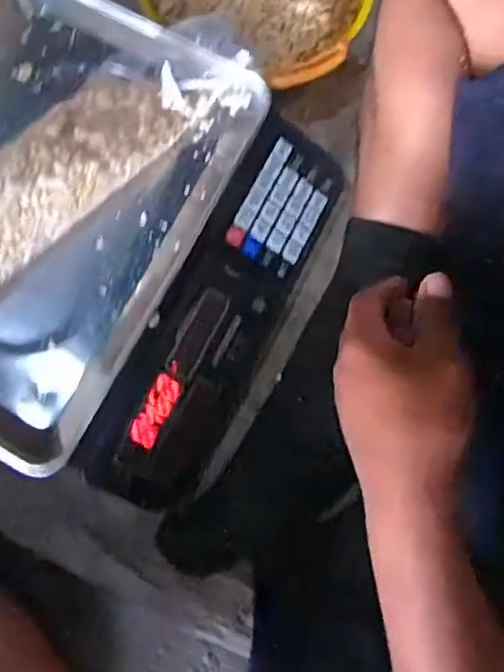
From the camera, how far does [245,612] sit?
519mm

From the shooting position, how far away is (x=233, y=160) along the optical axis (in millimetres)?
469

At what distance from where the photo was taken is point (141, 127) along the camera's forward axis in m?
0.428

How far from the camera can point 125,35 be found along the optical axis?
451 mm

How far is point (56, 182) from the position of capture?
15.64 inches

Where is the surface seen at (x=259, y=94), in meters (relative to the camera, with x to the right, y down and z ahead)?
(0.005, -0.196, 0.456)

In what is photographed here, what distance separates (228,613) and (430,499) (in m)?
0.243

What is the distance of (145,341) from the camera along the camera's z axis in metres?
0.467

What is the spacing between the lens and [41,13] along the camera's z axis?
1.472 feet

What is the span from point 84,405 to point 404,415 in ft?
0.736

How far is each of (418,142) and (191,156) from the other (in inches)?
7.20

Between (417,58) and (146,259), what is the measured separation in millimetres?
269

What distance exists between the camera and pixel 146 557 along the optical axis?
514 mm

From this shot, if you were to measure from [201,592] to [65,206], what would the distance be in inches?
12.54

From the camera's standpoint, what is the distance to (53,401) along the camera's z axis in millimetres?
441

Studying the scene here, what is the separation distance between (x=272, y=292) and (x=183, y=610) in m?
0.254

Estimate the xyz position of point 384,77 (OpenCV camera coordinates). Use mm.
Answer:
(108, -216, 477)

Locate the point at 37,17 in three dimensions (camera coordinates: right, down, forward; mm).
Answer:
(-180, -267, 449)
